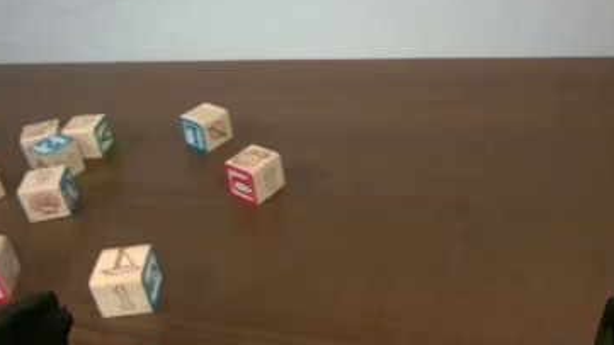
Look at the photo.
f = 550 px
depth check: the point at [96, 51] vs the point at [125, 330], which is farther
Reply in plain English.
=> I'd go with the point at [96, 51].
